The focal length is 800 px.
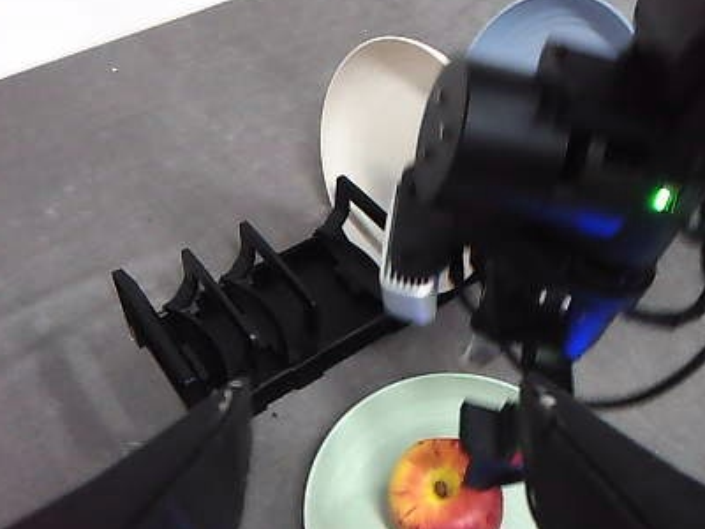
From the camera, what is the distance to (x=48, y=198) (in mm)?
747

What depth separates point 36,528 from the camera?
81 mm

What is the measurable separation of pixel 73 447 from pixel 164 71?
1.485 ft

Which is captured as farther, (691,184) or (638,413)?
(638,413)

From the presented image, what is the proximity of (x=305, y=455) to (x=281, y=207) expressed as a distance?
0.252 metres

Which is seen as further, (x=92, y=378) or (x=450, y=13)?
(x=450, y=13)

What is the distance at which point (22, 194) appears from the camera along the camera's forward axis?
751mm

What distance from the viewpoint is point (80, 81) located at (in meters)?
0.868

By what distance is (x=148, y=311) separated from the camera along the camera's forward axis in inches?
22.14

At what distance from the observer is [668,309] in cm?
64.7

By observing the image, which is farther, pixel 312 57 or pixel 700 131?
pixel 312 57

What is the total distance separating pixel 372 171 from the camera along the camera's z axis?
66.0 centimetres

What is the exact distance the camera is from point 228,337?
607 millimetres

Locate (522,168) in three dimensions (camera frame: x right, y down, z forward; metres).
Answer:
(0.065, -0.037, 0.304)

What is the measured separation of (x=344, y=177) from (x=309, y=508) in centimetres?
26.1

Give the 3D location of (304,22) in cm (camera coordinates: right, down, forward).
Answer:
(-5.7, -28.6, 94.0)

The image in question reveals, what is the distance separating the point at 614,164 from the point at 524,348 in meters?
0.116
